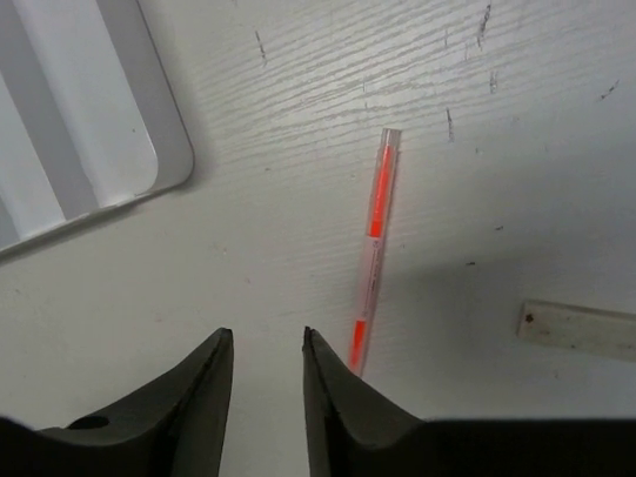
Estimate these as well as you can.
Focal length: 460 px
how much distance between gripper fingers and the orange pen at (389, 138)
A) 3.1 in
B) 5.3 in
B
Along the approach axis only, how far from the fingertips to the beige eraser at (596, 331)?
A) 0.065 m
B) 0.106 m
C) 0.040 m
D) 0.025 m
C
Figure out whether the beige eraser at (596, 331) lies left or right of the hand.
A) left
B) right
B
